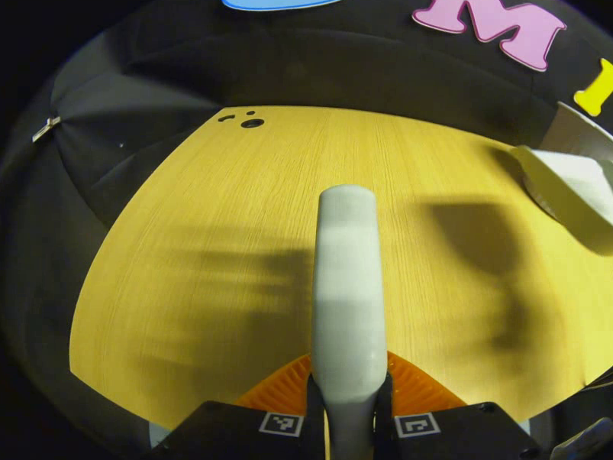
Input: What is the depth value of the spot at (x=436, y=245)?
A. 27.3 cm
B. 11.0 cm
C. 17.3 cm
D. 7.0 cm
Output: A
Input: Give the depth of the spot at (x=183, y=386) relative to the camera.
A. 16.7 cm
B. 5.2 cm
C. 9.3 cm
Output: A
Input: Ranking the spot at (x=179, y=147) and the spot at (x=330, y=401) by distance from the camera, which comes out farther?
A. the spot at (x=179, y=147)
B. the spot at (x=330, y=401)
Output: A
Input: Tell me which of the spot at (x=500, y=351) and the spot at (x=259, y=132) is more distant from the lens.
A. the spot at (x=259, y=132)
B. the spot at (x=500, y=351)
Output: A
